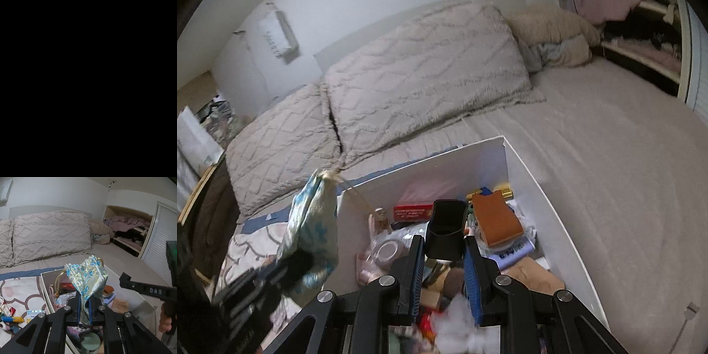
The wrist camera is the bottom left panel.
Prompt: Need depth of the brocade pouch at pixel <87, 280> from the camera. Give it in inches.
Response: 4.6 inches

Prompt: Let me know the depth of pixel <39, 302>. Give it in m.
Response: 0.241 metres

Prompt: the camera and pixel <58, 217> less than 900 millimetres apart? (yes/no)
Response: Yes

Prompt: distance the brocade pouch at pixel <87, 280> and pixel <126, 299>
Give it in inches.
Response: 9.9 inches

